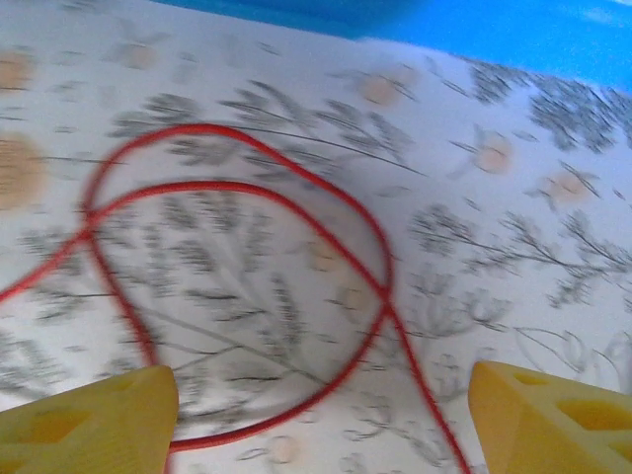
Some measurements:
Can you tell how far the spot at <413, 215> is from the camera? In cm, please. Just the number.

13.5

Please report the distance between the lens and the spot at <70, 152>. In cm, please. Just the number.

13.8

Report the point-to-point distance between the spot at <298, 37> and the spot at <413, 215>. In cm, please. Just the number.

7.9

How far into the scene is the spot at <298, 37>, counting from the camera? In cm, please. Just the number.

14.3

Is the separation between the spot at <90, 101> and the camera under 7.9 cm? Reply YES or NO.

NO

